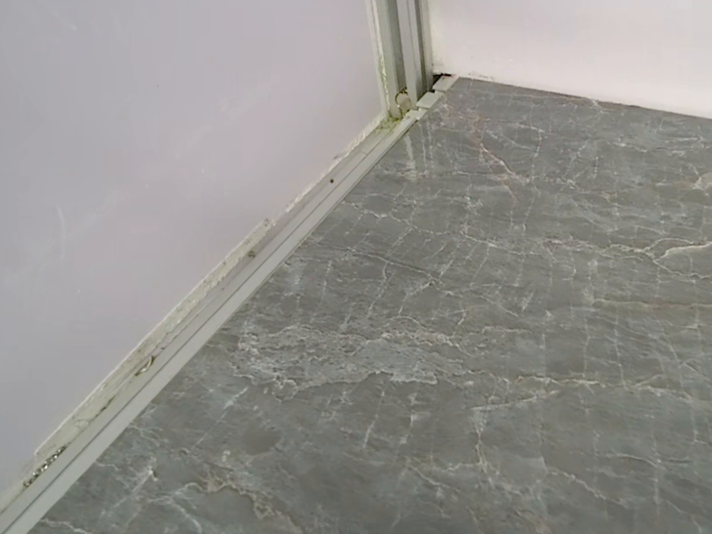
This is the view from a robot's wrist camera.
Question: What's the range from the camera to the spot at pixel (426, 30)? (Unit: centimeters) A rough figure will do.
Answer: The spot at pixel (426, 30) sits about 48 centimeters away.

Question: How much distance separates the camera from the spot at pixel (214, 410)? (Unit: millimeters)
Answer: 269 millimeters or so.

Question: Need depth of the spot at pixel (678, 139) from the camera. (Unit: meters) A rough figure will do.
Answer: It's 0.35 meters away.

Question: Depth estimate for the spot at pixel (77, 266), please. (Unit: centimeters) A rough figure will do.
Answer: The spot at pixel (77, 266) sits about 30 centimeters away.

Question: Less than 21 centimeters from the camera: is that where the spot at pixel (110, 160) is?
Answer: nope

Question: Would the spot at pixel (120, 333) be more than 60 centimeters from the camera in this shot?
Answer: nope

